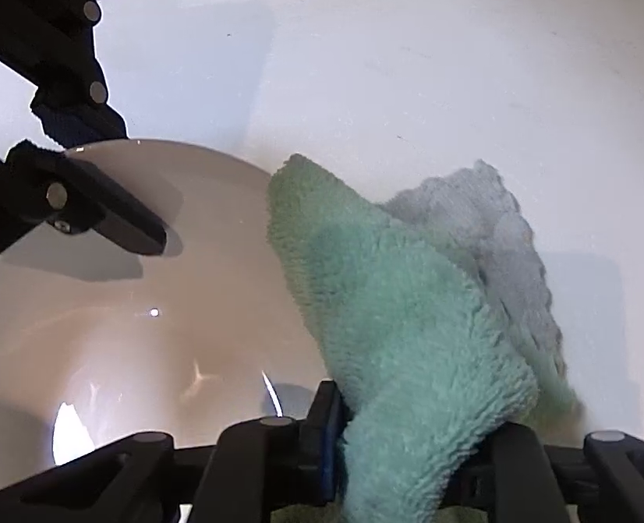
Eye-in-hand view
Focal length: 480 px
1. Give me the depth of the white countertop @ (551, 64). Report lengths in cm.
Roughly 23.3 cm.
